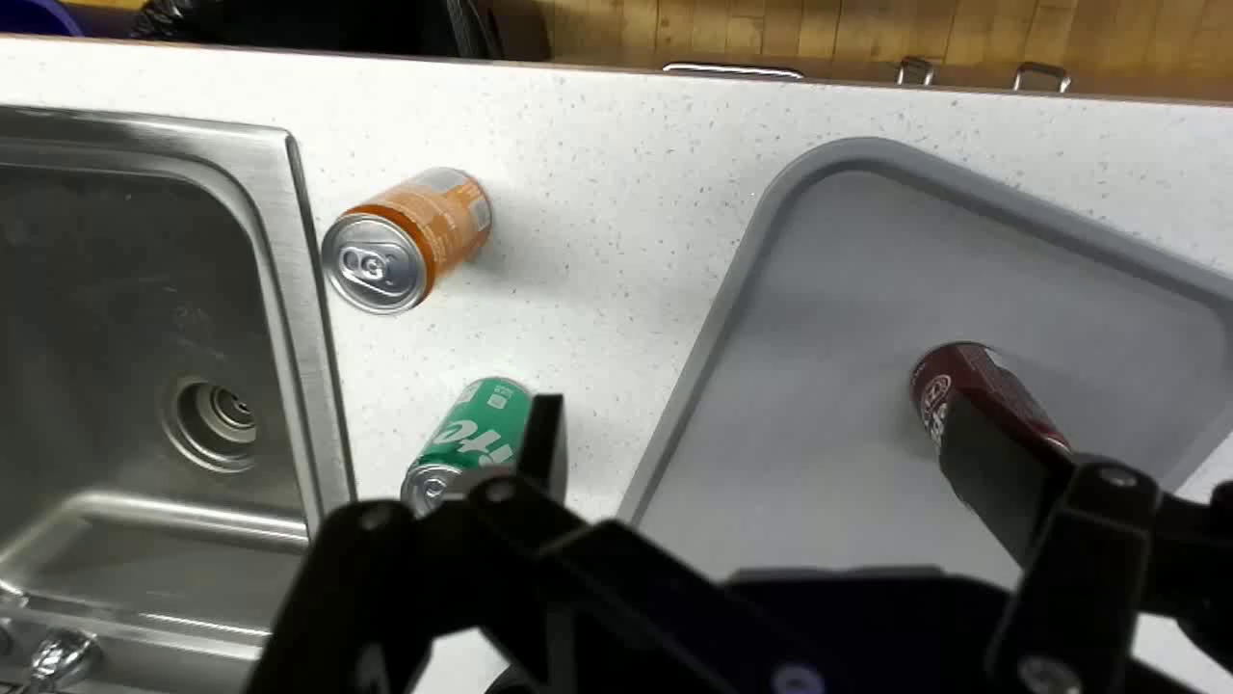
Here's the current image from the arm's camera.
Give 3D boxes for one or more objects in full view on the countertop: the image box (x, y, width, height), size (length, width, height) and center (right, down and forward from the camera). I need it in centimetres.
1. orange soda can: [321, 168, 171, 146], [5.8, 5.3, 10.4], [-10.7, -6.5, 39.0] cm

